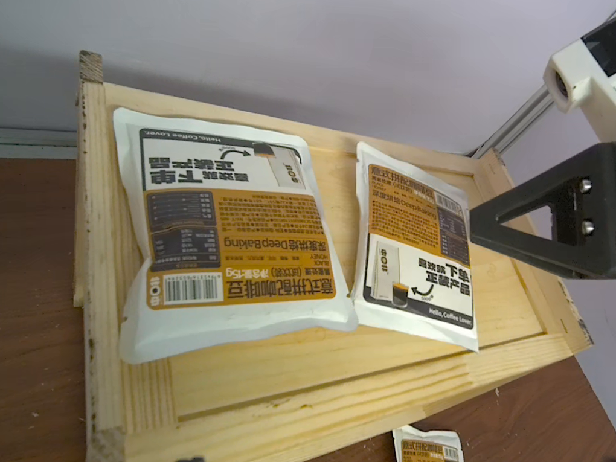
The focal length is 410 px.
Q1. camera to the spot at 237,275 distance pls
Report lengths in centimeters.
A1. About 18.0 centimeters.

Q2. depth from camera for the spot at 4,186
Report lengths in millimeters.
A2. That's 406 millimeters.

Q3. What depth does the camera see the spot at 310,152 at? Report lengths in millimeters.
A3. Roughly 259 millimeters.

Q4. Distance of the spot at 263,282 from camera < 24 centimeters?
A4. Yes.

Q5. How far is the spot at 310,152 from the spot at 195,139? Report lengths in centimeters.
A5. About 7.1 centimeters, straight-line.

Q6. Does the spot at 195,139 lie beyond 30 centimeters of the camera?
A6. No.

